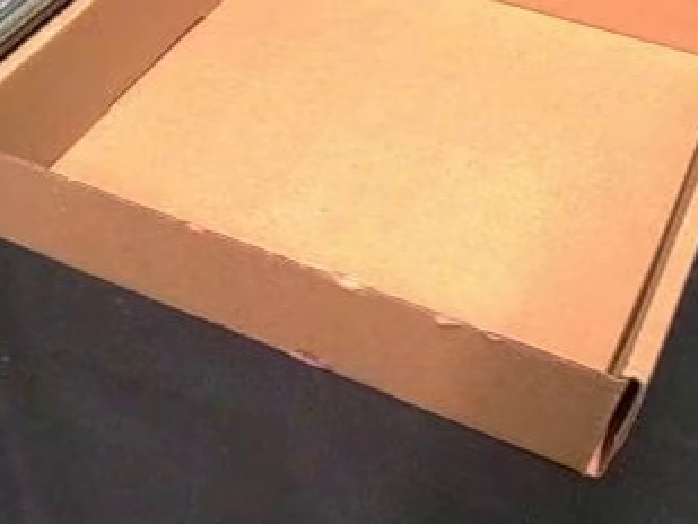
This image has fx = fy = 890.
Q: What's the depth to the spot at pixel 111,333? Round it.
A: 0.25 metres.
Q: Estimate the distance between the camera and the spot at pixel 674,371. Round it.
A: 0.24 metres.
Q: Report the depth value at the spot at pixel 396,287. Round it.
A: 0.26 metres.
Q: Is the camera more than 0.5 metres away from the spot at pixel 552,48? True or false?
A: False.
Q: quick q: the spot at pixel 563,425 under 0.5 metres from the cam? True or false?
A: True.
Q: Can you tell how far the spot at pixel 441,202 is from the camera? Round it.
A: 0.29 metres.
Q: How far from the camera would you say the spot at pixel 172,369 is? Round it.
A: 0.24 metres.
